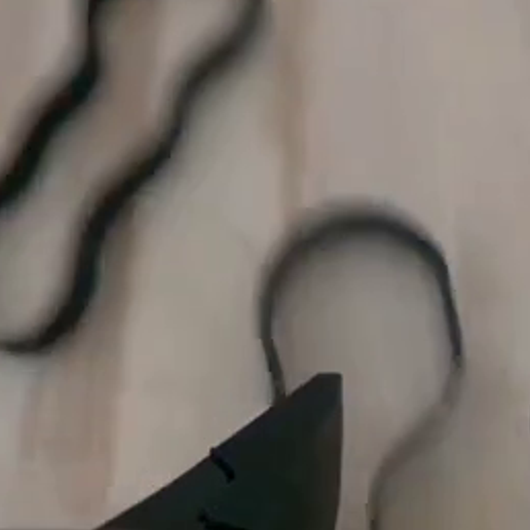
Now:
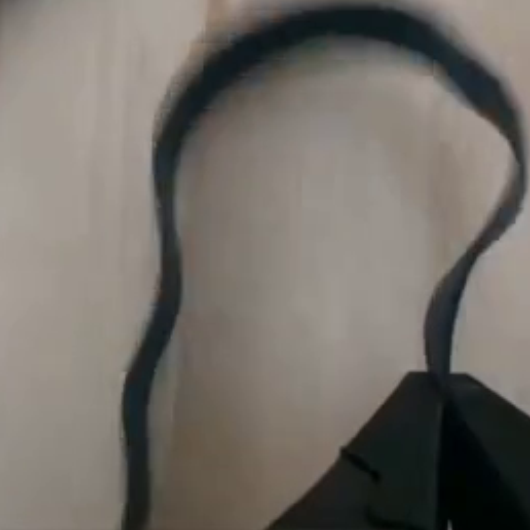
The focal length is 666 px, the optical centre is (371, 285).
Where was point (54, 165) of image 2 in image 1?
[186, 323]
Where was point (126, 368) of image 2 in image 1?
hidden
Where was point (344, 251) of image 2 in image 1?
[393, 373]
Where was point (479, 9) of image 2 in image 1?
[485, 178]
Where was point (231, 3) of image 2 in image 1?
[301, 193]
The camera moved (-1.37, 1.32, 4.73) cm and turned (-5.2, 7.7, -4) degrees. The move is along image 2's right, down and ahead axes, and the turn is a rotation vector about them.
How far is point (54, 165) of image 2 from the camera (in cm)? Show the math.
Match in image 1: (186, 323)
Lens distortion: small
With the camera's turn undone = (186, 323) rotated by (5.2, -7.7, 4) degrees = (85, 246)
Disparity in y = 246 - 165 = 81 px
Pixels from centre = 246 - 285 = -39 px
Depth = (focal length * move down - pixels from centre * move ahead) / disparity = (666 * 1.32 - (-39) * 4.73) / 81 = (879.12 - (-184.47)) / 81 = 1063.59 / 81 = 13.1 cm
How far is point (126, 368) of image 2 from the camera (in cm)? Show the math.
Match in image 1: hidden, so can't triangulate
Depth ~ 12.2 cm
